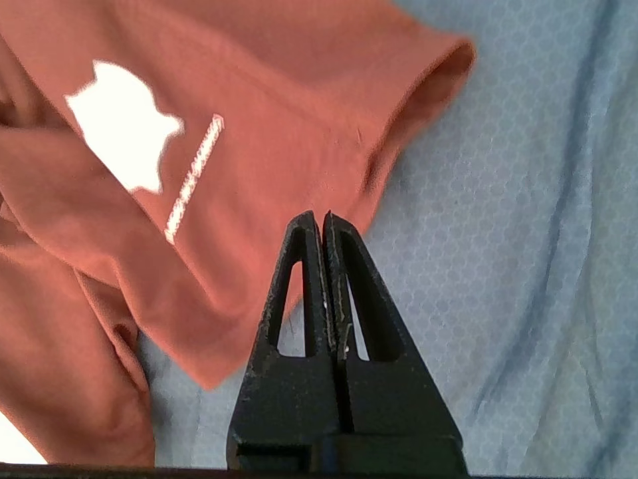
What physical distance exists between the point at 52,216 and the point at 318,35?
186 millimetres

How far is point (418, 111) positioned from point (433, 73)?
0.02 metres

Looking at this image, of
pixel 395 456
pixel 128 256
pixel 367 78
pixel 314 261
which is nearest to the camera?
pixel 395 456

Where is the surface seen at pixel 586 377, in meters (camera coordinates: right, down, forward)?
(0.132, 0.068, 0.223)

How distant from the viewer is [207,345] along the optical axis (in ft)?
0.83

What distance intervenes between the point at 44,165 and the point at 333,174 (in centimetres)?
18.0

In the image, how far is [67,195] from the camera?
0.821 ft

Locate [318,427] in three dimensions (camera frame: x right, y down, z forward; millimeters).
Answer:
(0, 32, 72)

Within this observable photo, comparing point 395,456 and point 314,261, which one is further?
point 314,261

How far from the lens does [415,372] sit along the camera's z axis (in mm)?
83

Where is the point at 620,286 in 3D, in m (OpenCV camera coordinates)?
(0.142, 0.022, 0.215)

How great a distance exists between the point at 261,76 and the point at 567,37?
148 millimetres

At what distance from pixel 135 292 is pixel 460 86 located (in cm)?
21.6

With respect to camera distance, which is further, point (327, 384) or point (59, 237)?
point (59, 237)

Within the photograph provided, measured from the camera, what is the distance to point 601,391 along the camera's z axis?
0.22 m

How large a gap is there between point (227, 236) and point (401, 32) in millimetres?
141

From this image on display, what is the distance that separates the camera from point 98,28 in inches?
9.52

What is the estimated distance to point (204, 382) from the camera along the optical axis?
0.26 m

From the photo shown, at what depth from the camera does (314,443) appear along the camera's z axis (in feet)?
0.23

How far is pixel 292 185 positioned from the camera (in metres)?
0.23

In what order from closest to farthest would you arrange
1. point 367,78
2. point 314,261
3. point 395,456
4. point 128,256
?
point 395,456 < point 314,261 < point 367,78 < point 128,256

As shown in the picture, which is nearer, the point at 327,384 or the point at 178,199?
the point at 327,384

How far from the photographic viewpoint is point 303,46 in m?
0.22
